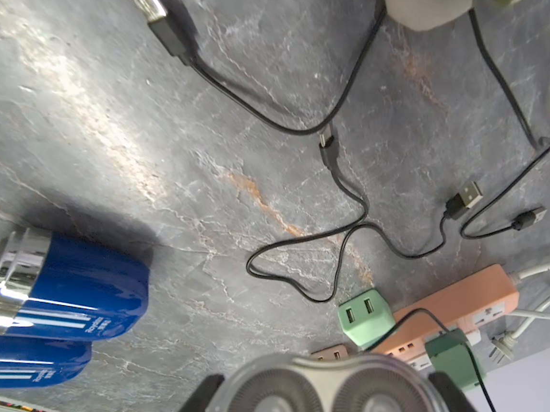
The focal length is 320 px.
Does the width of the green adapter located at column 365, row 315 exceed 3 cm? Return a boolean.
True

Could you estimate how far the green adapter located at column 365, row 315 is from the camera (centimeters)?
27.6 cm

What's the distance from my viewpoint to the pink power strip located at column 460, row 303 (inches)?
12.4 in

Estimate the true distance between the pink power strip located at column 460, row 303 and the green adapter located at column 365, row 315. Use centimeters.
10.5 cm

